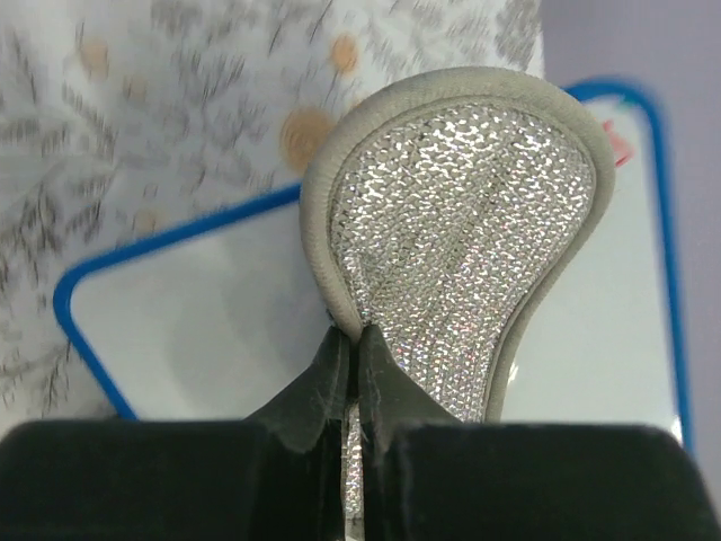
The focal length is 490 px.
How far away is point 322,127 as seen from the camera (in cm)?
26.5

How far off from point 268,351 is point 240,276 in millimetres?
32

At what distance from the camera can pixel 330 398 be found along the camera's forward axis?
0.293 feet

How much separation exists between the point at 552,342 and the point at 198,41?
7.72 inches

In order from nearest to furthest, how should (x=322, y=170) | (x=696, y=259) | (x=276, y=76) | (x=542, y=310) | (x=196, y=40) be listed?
1. (x=322, y=170)
2. (x=542, y=310)
3. (x=196, y=40)
4. (x=276, y=76)
5. (x=696, y=259)

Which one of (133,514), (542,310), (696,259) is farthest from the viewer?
(696,259)

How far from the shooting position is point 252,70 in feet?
0.772

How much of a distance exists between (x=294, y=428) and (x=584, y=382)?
0.147 metres

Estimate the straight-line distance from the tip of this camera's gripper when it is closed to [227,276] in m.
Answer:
0.050

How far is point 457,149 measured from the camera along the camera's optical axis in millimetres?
123

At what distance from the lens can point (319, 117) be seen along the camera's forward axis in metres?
0.263

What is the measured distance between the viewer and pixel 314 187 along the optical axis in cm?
11.9

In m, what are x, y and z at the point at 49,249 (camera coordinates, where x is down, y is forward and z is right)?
(-0.008, 0.187, -0.121)

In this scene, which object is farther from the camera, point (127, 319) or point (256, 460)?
point (127, 319)

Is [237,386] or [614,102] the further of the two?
[237,386]

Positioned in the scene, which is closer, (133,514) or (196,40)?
(133,514)

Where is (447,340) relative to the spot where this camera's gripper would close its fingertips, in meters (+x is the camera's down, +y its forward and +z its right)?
(0.002, 0.002, 0.029)

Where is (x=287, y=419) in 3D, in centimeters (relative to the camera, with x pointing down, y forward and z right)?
(2.4, 7.9, -1.2)

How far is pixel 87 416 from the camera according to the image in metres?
0.200

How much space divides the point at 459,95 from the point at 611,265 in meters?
0.088

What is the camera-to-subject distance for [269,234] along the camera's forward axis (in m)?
0.160

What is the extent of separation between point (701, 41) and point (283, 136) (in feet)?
1.125

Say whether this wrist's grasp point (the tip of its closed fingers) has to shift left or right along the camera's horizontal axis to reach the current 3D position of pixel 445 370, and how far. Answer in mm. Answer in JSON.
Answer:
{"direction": "right", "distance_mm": 29}

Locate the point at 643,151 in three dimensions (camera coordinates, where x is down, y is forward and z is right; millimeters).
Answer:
(-36, 148, 86)

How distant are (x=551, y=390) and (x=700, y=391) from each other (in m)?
0.376

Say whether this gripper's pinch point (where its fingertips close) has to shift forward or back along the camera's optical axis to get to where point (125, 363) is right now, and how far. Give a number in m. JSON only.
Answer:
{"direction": "forward", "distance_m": 0.029}

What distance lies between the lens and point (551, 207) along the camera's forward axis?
5.34 inches
